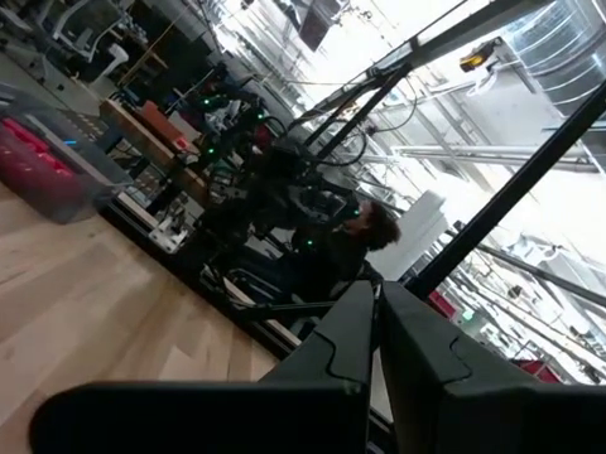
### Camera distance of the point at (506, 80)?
337 cm, roughly.

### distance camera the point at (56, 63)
464 cm, roughly.

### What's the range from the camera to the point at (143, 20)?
505 cm or so.

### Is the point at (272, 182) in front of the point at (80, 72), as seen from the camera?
Yes

